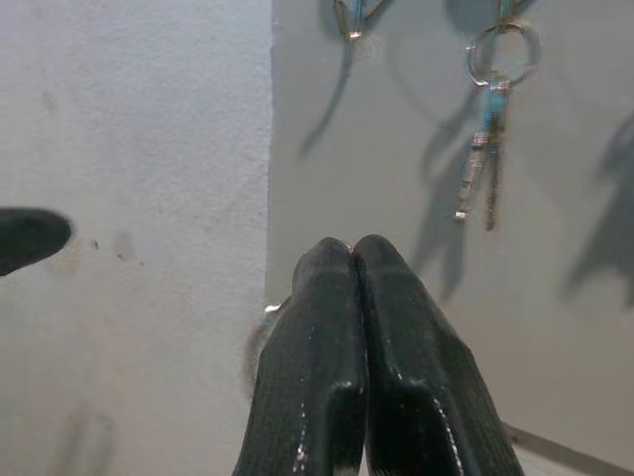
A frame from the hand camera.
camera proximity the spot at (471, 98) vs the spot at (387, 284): the spot at (387, 284)
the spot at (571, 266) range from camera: 5 in
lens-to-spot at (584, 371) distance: 6 in
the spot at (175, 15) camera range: 8 in
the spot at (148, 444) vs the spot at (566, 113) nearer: the spot at (566, 113)
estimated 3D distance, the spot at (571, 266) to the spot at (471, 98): 3 in
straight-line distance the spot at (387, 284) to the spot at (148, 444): 14 in
